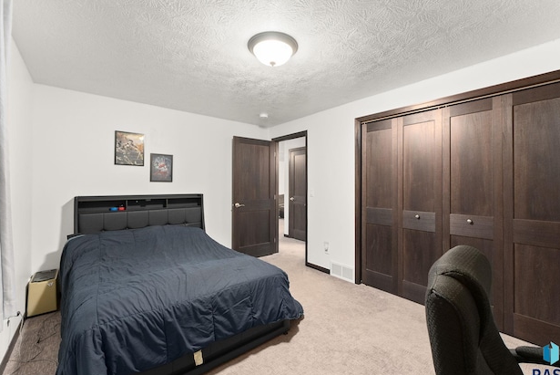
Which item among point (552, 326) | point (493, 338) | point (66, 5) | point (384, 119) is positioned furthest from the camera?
point (384, 119)

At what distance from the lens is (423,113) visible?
297cm

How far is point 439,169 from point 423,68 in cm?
105

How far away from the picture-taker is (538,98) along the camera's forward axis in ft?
7.25

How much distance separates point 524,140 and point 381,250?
72.0 inches

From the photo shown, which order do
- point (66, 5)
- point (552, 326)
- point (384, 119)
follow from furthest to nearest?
1. point (384, 119)
2. point (552, 326)
3. point (66, 5)

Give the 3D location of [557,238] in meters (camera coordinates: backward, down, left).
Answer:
(-2.11, 0.41, -2.24)

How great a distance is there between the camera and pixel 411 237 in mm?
3074

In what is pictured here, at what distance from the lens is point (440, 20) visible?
6.23 feet

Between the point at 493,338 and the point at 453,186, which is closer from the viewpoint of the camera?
the point at 493,338

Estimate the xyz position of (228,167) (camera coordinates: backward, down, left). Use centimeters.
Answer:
(-469, -35, 92)

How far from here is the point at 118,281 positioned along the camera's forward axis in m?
2.08

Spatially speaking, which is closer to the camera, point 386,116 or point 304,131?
point 386,116

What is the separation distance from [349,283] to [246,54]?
10.1 feet

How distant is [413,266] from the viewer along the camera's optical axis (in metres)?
3.04

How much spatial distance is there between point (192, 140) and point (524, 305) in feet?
14.7

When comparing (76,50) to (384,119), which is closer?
(76,50)

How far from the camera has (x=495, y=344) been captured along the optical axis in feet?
2.55

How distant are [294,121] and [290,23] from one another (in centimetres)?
276

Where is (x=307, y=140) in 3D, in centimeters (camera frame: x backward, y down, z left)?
(-440, -77, -46)

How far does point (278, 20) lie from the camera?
1.91 m

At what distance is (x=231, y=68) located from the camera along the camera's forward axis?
8.82ft

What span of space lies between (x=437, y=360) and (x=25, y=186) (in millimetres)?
3731
